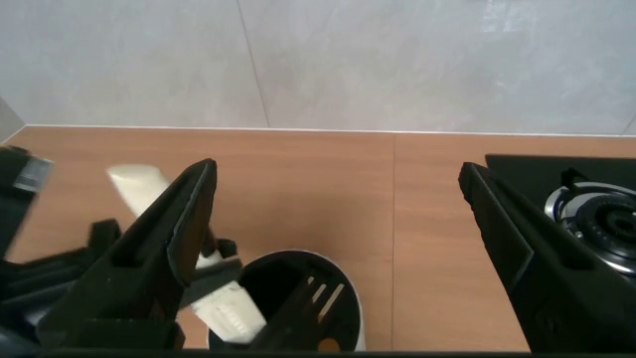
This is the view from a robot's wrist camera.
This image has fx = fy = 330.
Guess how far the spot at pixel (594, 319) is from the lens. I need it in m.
roughly 0.063m
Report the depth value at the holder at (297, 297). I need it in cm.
roughly 32.5cm
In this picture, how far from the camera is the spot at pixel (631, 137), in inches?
roughly 26.1in
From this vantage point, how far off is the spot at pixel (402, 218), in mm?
roughly 624mm
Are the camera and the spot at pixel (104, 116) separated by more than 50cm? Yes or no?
yes
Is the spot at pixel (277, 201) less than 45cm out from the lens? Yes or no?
no
